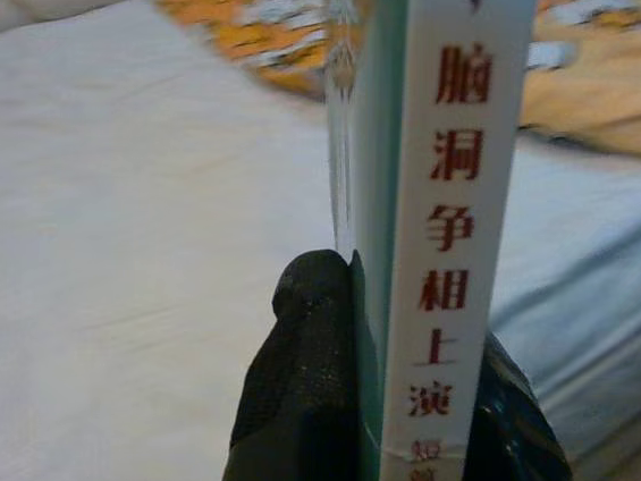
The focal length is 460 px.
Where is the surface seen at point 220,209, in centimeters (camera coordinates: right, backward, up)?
(-10.0, -46.8, 3.1)

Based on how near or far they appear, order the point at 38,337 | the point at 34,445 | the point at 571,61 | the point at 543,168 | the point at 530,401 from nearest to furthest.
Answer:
the point at 530,401, the point at 34,445, the point at 38,337, the point at 543,168, the point at 571,61

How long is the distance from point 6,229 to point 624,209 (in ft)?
1.965

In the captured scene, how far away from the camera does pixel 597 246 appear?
38.9 centimetres

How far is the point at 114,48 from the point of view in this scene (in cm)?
87.0

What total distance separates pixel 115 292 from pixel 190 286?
0.216ft

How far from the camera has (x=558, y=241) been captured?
0.390 m

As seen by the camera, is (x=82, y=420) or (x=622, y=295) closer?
(x=82, y=420)

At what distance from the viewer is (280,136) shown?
0.555m

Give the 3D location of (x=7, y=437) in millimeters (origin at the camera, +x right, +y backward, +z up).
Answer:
(-208, -314, -131)

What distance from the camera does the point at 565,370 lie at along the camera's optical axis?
15.32 inches

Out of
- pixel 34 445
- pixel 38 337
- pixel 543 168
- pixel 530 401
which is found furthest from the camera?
pixel 543 168

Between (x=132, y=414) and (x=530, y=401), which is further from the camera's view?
(x=132, y=414)

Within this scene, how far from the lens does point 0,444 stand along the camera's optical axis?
0.311 m

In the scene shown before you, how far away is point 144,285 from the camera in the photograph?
0.403 metres

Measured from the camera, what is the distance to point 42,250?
455mm

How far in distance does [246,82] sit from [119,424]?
506 mm

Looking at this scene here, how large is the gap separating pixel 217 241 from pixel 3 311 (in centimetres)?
18.5

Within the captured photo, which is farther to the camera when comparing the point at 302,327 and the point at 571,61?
the point at 571,61

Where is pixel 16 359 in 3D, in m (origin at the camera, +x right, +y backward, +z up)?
(-0.232, -0.360, -0.091)

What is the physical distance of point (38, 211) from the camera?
50.6cm

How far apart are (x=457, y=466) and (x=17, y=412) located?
36.3 cm

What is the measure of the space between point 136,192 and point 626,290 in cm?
48.6
